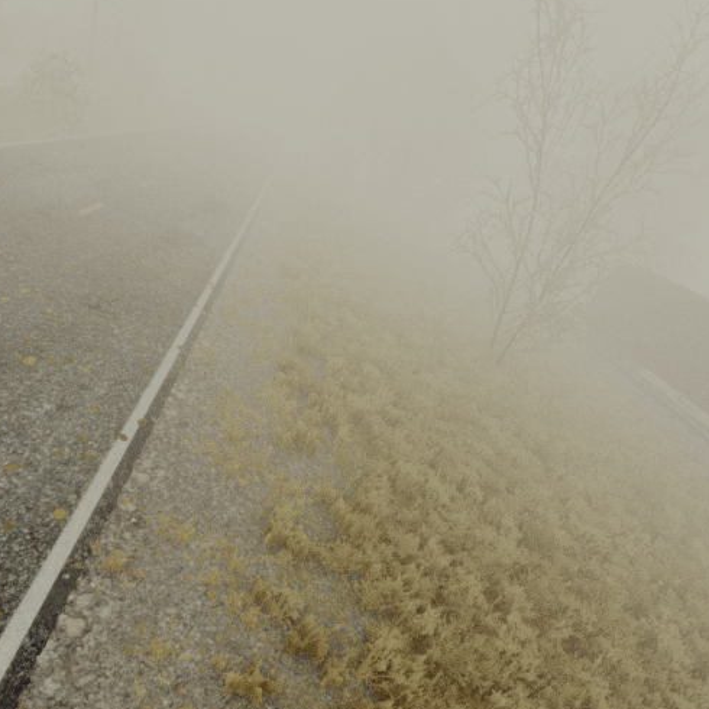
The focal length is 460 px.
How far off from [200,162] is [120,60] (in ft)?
56.0

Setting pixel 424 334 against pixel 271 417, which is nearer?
pixel 271 417

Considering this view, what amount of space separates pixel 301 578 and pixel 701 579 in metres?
8.85

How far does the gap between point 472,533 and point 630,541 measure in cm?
403

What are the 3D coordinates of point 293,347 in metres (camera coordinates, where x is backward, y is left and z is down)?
(-11.00, 1.45, -0.13)

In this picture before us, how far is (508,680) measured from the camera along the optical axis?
5545 mm

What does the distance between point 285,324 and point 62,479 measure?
7531 mm

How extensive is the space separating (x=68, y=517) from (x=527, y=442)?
10.6 m

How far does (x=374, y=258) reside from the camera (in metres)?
24.1

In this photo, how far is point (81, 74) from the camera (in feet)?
66.2

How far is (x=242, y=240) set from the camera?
16.8 metres

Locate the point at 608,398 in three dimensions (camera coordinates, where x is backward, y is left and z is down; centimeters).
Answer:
(-1969, -1084, 192)

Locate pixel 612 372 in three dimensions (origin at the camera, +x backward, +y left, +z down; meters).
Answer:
(-23.94, -13.38, 0.98)

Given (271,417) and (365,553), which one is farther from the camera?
(271,417)

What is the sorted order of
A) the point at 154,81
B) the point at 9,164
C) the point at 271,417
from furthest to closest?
the point at 154,81 → the point at 9,164 → the point at 271,417

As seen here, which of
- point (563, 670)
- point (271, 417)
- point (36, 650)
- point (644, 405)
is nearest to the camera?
point (36, 650)

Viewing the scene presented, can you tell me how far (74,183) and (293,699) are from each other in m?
14.7

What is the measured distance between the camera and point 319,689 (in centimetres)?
471

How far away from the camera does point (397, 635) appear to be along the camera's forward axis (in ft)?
17.1

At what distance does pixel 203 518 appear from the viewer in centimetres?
593

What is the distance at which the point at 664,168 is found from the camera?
34.7m

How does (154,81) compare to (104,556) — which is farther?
(154,81)
